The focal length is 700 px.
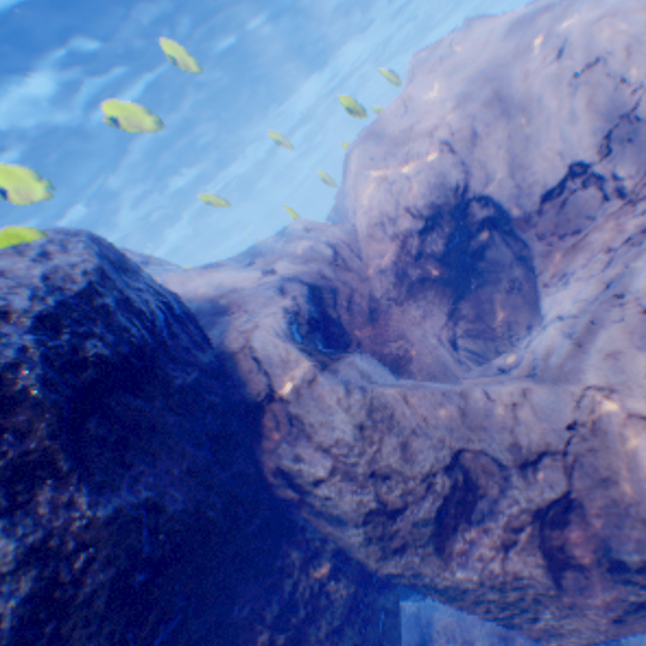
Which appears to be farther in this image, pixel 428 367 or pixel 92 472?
pixel 428 367

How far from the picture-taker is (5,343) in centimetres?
375

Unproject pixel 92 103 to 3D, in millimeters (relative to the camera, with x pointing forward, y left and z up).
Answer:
(19192, 5723, 5612)

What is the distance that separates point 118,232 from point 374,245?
26.9m

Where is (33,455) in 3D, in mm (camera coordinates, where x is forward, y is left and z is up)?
(3758, 1424, -675)

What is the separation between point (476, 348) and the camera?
284 inches

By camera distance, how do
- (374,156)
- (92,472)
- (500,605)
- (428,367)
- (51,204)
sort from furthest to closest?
(51,204) > (374,156) > (428,367) > (500,605) > (92,472)

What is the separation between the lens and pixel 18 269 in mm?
4192

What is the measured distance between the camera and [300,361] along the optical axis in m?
5.34

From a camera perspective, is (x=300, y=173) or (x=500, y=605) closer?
(x=500, y=605)

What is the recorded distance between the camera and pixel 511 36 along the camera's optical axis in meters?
7.35

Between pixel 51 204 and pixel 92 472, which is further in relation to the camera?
pixel 51 204

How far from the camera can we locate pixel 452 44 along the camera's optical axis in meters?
8.09

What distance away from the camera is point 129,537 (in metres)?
4.08

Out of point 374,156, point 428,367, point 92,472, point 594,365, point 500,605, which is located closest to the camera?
point 92,472

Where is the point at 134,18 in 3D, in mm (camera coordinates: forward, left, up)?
(16777, 4093, 6853)

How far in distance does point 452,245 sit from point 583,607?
3.77m

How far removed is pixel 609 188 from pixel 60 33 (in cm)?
1294

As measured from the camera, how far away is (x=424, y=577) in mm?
5414

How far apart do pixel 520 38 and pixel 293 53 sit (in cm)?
2137

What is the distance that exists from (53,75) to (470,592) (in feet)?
50.0

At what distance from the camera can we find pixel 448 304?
727 cm

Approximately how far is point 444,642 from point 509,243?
449cm
